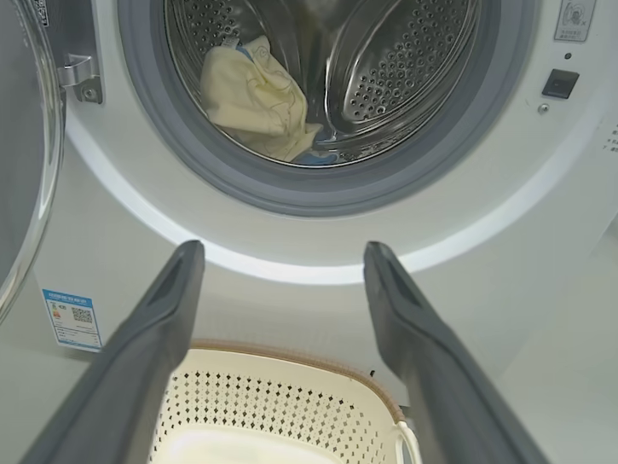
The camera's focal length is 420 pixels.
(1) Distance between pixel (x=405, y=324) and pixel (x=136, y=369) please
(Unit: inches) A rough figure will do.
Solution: approximately 2 in
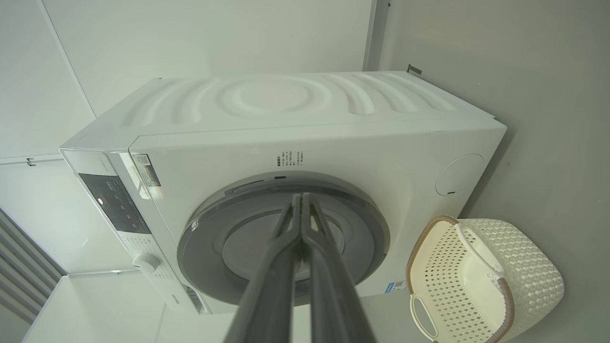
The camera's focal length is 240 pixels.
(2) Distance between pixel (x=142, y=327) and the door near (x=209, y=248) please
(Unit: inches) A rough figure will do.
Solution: approximately 44 in
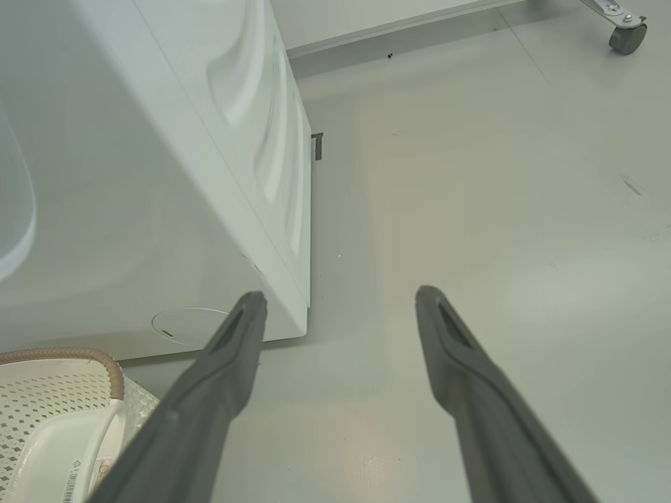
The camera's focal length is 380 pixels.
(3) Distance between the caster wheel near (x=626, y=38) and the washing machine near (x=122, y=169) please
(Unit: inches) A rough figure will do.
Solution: approximately 34 in
